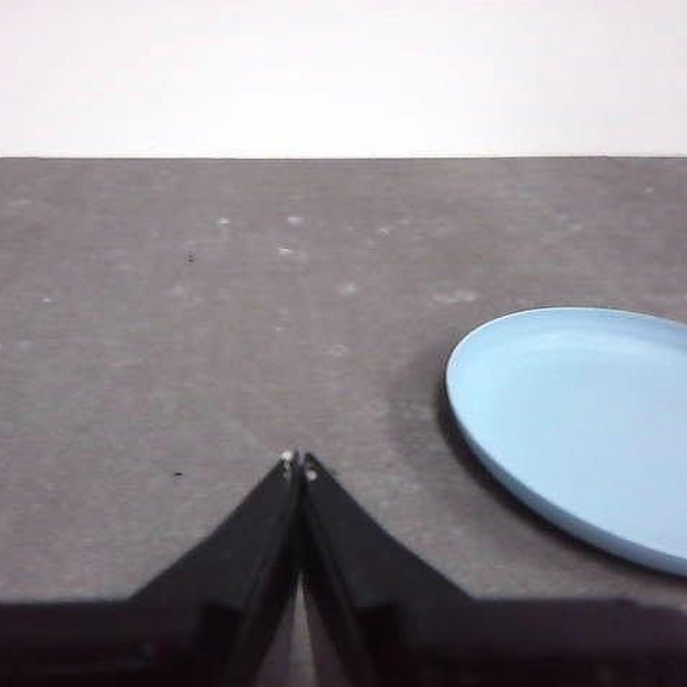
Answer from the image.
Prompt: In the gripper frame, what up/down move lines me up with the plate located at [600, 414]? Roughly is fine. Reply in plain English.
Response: The up/down offset of the plate located at [600, 414] from the tool axis, in the end effector's frame, is 9 cm down.

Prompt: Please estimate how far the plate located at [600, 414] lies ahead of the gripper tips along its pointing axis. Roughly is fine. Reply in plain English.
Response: Moving straight along its axis, the tool tip reaches the level of the plate located at [600, 414] after 20 cm.

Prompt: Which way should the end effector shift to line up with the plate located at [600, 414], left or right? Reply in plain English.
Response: Aligning the TCP with the plate located at [600, 414] requires a shift to the right.

